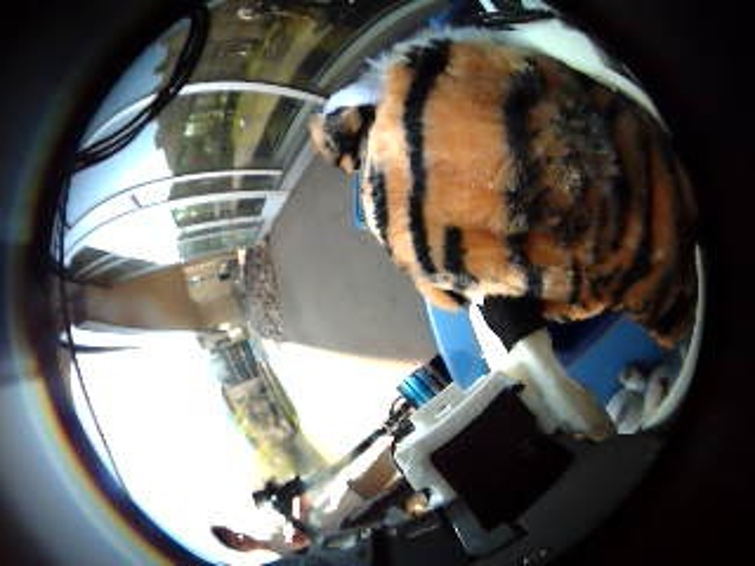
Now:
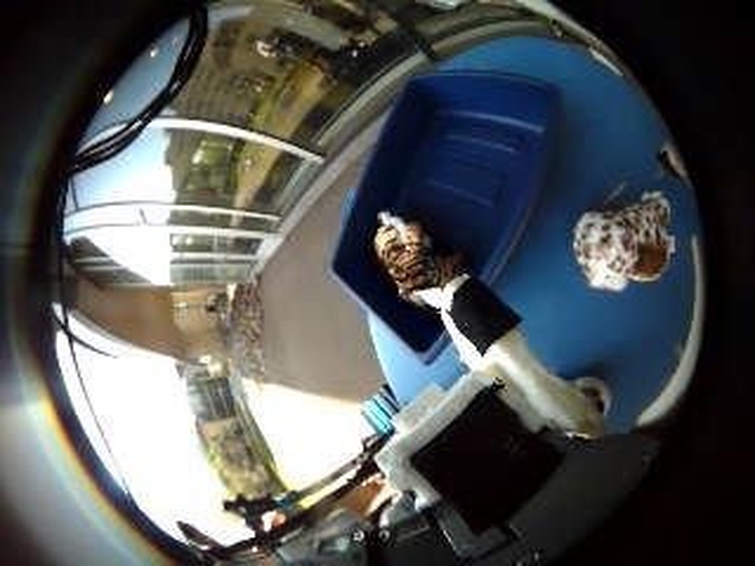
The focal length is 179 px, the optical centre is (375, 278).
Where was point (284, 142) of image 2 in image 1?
[282, 87]
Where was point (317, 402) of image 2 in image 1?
[337, 358]
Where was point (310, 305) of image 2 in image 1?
[324, 262]
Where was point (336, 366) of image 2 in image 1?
[355, 323]
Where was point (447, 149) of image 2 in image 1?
out of view
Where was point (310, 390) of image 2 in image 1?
[329, 347]
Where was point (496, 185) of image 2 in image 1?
out of view
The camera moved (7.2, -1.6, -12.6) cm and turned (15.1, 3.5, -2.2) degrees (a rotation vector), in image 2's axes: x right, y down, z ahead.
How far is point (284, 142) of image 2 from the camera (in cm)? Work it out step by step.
In image 1: (282, 87)
Lens distortion: too large to triangulate
Depth ≈ 113.9 cm
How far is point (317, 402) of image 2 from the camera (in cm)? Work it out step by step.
In image 1: (337, 358)
Lens distortion: too large to triangulate
Depth ≈ 201.5 cm
